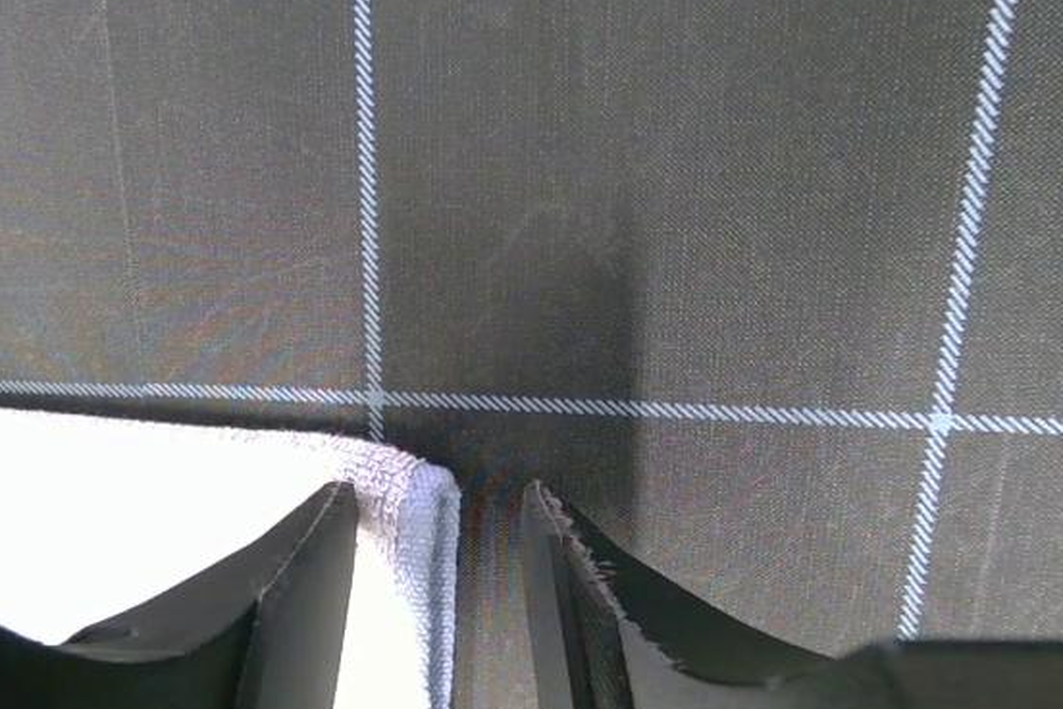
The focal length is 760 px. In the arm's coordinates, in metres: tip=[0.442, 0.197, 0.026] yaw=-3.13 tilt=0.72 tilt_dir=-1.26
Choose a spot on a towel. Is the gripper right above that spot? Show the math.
Towel: pixel (47, 521)
Going straight down, the gripper lands at: (435, 504)
Offset right in the image: about -0.095 m
Offset up in the image: about -0.013 m
Image right, in the arm's axes = (cos(yaw), sin(yaw)) = (cos(-3.13), sin(-3.13)) = (-1.000, -0.012)
Image up, in the arm's axes = (-sin(yaw), cos(yaw)) = (0.012, -1.000)
Move = offset right * image right + offset up * image up = -0.095 * (-1.000, -0.012) + (-0.013) * (0.012, -1.000) = (0.095, 0.014) m
Target = tip + move = (0.442, 0.197) + (0.095, 0.014) = (0.537, 0.211) m
Distance to move = sqrt(0.095^2 + 0.014^2) = 0.096 m
Lined up (within 0.02 m)? 0.096 >= 0.02, so no
